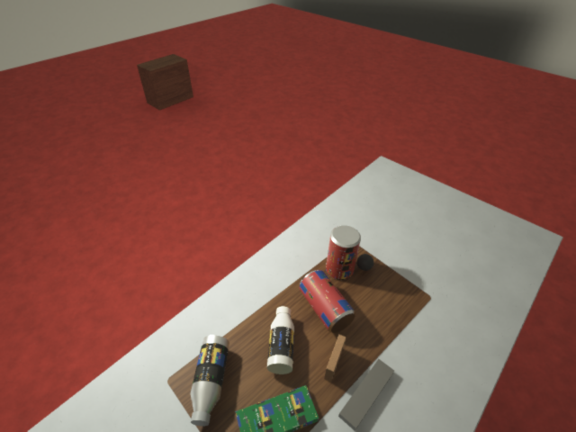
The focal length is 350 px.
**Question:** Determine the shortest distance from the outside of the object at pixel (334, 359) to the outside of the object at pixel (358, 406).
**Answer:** ~43 mm.

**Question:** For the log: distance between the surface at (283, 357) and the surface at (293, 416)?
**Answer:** ~94 mm.

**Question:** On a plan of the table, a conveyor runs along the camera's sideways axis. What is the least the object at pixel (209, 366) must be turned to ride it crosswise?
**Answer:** ~2°.

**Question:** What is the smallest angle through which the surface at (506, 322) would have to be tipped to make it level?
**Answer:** ~0°.

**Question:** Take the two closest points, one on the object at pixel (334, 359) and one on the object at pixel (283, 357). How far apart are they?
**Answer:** ~60 mm.

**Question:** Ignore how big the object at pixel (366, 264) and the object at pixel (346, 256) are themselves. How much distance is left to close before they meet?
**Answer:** ~8 mm.

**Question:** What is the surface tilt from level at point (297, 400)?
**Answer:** ~0°.

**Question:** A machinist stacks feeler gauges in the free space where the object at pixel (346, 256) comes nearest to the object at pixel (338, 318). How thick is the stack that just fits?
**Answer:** ~26 mm.

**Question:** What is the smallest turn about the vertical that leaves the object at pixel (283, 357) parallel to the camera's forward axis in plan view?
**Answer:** ~2°.

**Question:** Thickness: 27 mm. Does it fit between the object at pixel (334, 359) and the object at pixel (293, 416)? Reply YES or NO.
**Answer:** YES.

